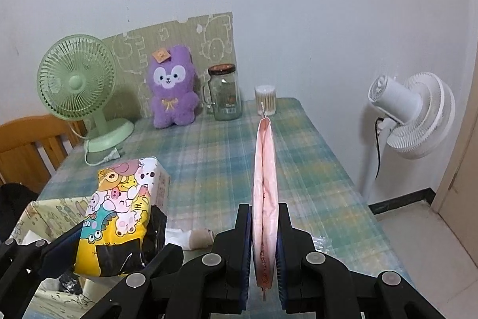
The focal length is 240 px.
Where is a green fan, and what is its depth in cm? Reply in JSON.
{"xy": [77, 69], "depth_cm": 42.1}
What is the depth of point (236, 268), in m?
0.07
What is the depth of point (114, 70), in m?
0.50
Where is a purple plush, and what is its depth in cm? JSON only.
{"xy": [171, 78], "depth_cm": 59.6}
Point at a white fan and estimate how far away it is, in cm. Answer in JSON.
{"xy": [418, 107], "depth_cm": 61.0}
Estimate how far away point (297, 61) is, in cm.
70.7
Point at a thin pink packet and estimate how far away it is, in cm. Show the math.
Position in the image: (264, 189)
Edges: (252, 205), (277, 205)
Apparent size = 277 - 252 = 25 px
Actual size: about 1.1 cm
Distance = focal length * actual size / apparent size = 240 * 1.1 / 25 = 10.6 cm
